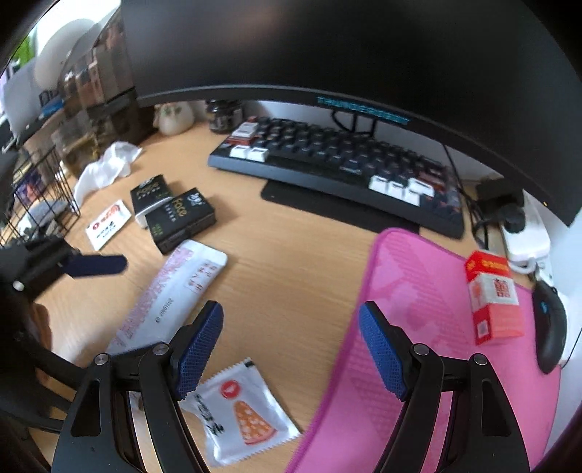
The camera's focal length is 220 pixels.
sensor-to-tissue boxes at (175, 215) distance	185 millimeters
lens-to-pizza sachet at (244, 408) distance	109 millimeters
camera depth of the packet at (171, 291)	153 millimeters
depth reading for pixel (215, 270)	168 millimeters
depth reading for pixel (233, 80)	157 millimeters
